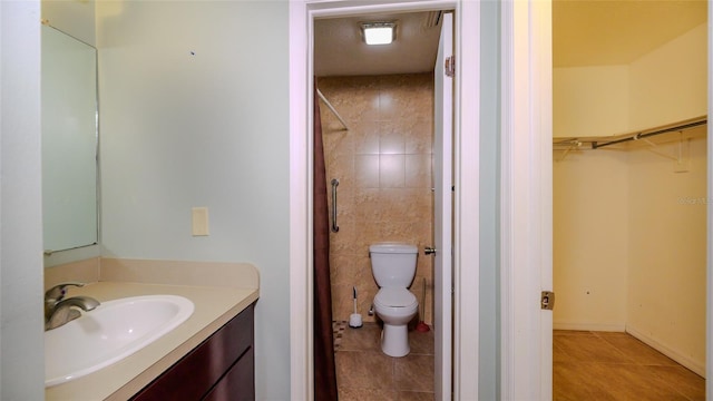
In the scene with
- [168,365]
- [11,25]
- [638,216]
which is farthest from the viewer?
[638,216]

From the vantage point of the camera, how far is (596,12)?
5.37 feet

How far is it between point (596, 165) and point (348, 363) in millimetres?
2559

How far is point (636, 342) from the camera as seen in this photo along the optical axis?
232 centimetres

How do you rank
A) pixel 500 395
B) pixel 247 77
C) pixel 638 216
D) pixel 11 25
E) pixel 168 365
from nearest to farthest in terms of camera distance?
pixel 11 25 < pixel 168 365 < pixel 500 395 < pixel 247 77 < pixel 638 216

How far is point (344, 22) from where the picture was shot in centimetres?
184

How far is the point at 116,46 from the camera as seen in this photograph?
1.24m

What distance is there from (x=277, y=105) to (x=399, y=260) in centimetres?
178

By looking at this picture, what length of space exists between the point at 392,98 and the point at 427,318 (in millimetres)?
2042

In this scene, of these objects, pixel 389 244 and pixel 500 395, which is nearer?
pixel 500 395

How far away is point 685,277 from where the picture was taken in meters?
1.95

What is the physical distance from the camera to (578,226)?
97.0 inches

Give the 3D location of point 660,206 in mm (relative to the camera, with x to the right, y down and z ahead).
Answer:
(2191, 44, 2107)

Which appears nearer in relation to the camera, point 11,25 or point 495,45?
point 11,25

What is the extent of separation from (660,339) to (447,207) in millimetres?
2350

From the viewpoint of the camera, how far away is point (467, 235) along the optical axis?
1057mm

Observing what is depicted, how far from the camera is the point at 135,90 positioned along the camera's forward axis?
1.24m

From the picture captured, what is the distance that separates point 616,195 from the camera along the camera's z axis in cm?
241

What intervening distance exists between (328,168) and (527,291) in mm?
2090

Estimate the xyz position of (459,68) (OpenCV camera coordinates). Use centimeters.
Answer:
(38, -48, 107)

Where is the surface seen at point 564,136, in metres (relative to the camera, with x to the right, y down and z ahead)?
(1.68, -0.52, 2.36)

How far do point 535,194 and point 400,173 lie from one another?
5.90ft

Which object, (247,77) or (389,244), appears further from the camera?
(389,244)
